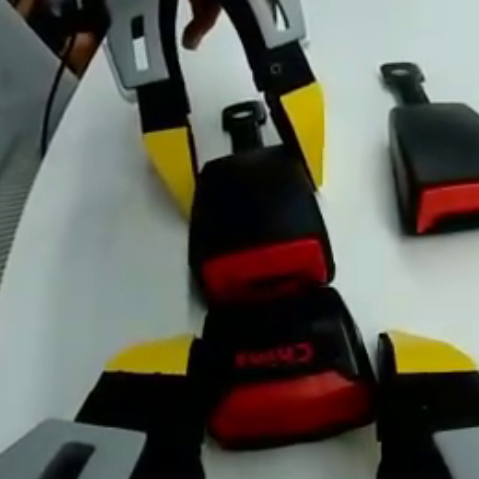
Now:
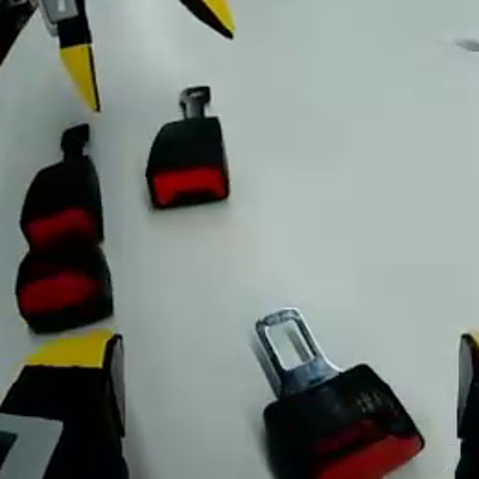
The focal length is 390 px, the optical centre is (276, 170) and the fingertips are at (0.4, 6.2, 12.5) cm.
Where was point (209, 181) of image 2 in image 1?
out of view
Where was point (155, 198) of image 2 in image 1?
[410, 221]
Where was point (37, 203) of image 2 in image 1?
[218, 230]
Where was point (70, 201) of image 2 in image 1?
[282, 227]
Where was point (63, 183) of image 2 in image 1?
[258, 193]
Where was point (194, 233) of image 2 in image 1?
[467, 272]
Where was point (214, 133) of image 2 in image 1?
out of view
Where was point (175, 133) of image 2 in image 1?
[424, 125]
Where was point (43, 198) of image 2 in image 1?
[226, 220]
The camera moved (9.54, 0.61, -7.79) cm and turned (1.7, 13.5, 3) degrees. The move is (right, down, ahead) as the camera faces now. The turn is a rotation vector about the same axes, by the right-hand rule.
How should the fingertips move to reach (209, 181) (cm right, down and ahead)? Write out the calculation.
Match in image 1: out of view, so can't triangulate
Depth ~ 23.6 cm
Right of the camera = (x - centre x) * depth / focal length = (209 - 276) * 23.6 / 390 = -4.1 cm
Down from the camera = (y - centre y) * depth / focal length = (181 - 170) * 23.6 / 390 = 0.7 cm
From the fingertips = (right, down, depth) - fingertips = (-4.1, 0.7, 23.6) - (0.4, 6.2, 12.5) = (-4.5, -5.5, 11.1) cm
Would the fingertips close on that exact spot? no
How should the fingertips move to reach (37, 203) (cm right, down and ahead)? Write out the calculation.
Match in image 1: (218, 230)
Lens distortion: too large to triangulate
Depth ~ 20.7 cm
Right of the camera ~ -14.7 cm
Down from the camera ~ 2.0 cm
From the fingertips = (right, down, depth) - fingertips = (-14.7, 2.0, 20.7) - (0.4, 6.2, 12.5) = (-15.1, -4.2, 8.2) cm
Would the fingertips close on that exact spot? no
